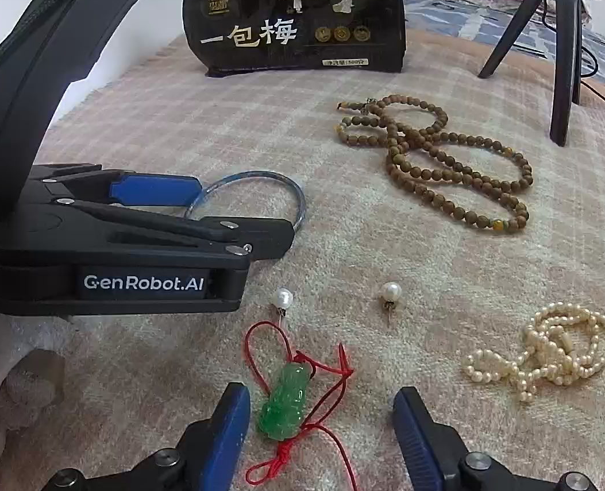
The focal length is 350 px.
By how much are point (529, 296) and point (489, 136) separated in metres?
0.14

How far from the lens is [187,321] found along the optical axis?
0.15 metres

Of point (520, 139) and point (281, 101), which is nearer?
point (520, 139)

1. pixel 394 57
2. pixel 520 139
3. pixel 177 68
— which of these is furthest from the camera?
pixel 177 68

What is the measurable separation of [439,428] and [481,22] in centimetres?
83.2

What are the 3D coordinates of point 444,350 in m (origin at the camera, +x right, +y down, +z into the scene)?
(0.056, 0.040, 0.127)

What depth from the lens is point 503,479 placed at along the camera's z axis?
0.06 m

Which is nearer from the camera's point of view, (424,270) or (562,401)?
(562,401)

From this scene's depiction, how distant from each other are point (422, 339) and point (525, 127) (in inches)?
8.71

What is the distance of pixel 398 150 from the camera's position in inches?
8.18

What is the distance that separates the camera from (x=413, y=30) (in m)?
0.44

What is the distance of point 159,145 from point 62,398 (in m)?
0.21

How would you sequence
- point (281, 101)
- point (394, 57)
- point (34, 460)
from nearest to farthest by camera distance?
point (34, 460) < point (281, 101) < point (394, 57)

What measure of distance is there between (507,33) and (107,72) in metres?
0.55

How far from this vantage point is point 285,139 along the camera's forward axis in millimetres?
246

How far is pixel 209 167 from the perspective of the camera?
0.24 m

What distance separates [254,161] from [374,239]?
0.347 feet

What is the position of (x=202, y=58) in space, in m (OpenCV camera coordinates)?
(-0.119, -0.228, 0.372)

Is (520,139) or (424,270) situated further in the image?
(520,139)

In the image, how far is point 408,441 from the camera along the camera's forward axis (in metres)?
0.09

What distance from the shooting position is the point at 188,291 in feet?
0.32

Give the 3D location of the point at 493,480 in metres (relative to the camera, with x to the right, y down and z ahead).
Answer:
(0.043, 0.051, 0.057)

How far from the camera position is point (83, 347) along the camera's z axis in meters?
0.15
